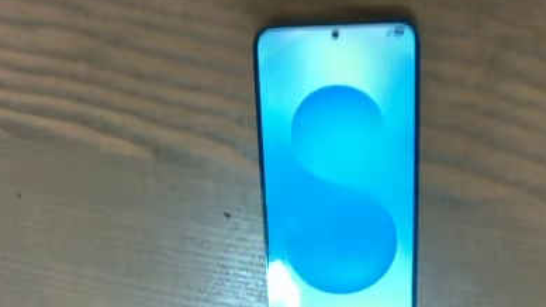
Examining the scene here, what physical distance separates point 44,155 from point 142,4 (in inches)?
3.57

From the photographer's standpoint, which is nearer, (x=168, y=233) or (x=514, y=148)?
(x=514, y=148)

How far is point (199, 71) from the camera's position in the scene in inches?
8.90

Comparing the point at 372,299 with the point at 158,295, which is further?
the point at 158,295

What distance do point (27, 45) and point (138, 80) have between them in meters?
0.056

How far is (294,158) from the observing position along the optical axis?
217 mm

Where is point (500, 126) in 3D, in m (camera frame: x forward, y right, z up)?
(0.211, 0.109, 0.013)

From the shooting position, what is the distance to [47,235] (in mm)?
249

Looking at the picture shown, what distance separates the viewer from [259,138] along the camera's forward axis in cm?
21.9

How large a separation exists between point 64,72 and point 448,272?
21.5cm

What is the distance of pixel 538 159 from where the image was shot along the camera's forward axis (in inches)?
8.30

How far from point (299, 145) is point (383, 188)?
1.76 inches

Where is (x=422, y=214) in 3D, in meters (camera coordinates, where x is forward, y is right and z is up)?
(0.222, 0.075, -0.031)

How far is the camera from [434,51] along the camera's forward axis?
0.211m

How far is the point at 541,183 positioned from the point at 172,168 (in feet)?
0.600

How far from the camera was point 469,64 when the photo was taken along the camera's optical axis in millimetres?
209

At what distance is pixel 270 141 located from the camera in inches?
8.56

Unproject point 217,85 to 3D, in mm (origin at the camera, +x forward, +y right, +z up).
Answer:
(226, -26, 32)

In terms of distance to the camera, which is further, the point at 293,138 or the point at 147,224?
the point at 147,224

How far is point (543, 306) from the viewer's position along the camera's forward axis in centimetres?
22.0

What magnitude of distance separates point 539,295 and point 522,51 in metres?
0.124
